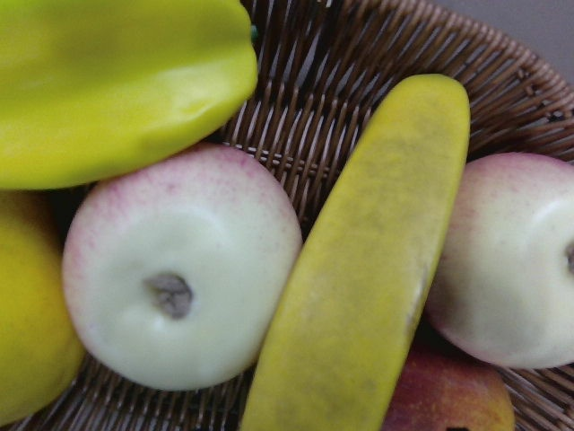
The estimated depth of point <388, 205> from the camera is 118 mm.
The vector from point <168, 47> to point <388, 205> has a length of 74 mm.
Relative to the camera, point <168, 47> sits at a depth of 109 mm.
Measured from the camera, point <173, 56> is 110 mm away.
Out of point <128, 296> and point <516, 132>, closest to the camera is point <128, 296>.
From where the picture was taken, point <20, 305> is about 115 mm away.
